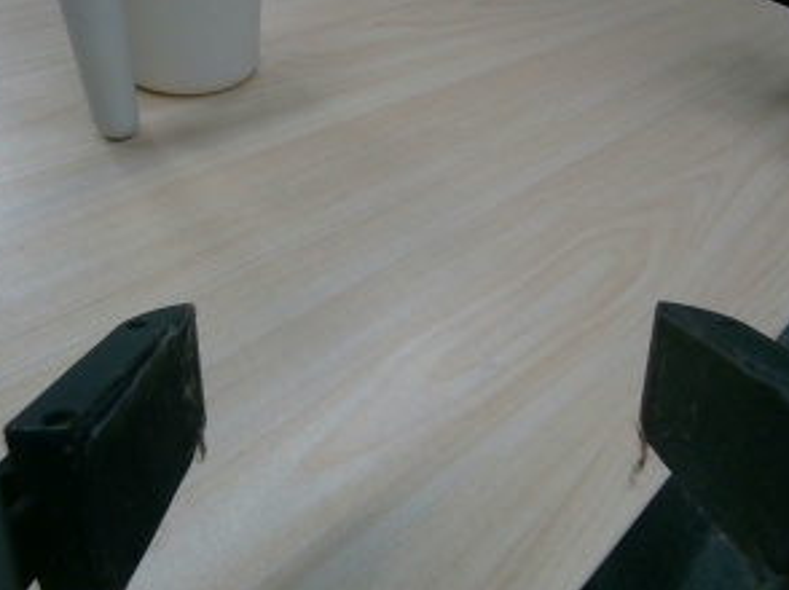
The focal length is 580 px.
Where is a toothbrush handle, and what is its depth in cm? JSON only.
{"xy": [97, 52], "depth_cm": 20.1}
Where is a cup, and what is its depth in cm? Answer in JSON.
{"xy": [191, 33], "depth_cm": 23.8}
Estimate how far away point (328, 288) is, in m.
0.19
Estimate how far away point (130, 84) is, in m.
0.22
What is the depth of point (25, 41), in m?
0.27
